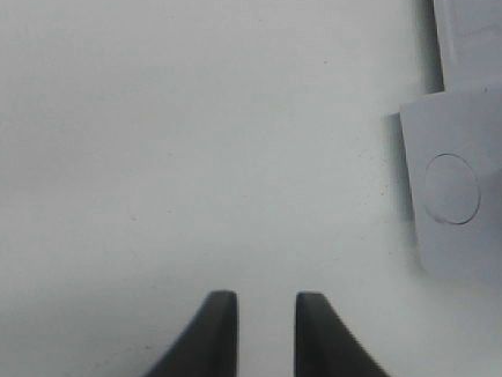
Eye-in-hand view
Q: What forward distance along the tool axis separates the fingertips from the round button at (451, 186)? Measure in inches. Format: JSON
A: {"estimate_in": 6.4}
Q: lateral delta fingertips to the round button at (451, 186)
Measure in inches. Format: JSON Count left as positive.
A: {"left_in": -3.6}
